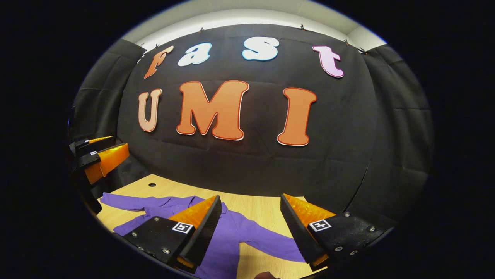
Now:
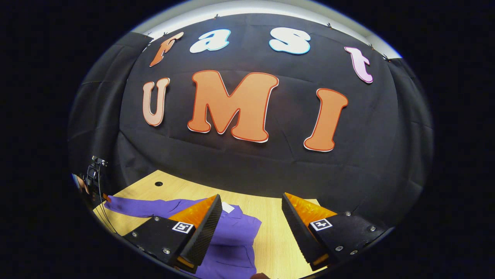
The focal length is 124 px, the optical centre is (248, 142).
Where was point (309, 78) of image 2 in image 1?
[277, 80]
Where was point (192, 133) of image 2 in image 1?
[180, 136]
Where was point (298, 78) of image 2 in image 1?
[266, 81]
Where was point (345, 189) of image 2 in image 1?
[331, 184]
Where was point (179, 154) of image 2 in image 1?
[170, 156]
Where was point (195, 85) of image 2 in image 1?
[182, 94]
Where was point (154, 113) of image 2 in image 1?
[148, 120]
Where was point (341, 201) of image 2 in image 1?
[330, 196]
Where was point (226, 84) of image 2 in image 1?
[207, 92]
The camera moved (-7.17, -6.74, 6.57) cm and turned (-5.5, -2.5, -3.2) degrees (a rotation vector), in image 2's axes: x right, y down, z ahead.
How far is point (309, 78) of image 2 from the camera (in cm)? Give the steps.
Match in image 1: (277, 80)
Lens distortion: too large to triangulate
Depth by eye ≈ 37.9 cm
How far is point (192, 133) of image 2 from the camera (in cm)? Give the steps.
Match in image 1: (180, 136)
Lens distortion: too large to triangulate
Depth by eye ≈ 53.7 cm
